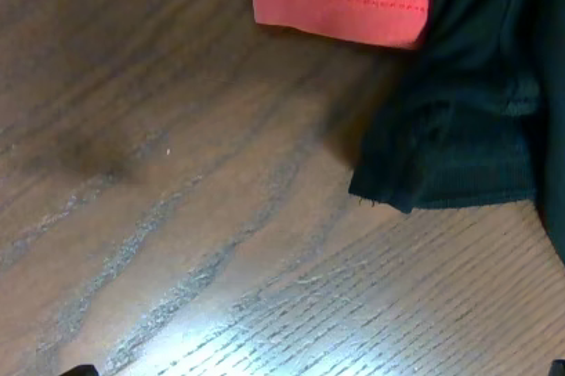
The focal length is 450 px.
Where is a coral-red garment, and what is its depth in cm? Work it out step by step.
Pixel: (365, 15)
Opposite edges: (256, 18), (426, 18)
Apparent size = 426 - 256 = 170 px
Actual size ≈ 5.3 cm
Depth = focal length · actual size / apparent size = 450 · 5.3 / 170 = 14.0 cm
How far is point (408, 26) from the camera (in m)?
0.14
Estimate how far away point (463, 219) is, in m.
0.18
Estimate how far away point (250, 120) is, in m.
0.15
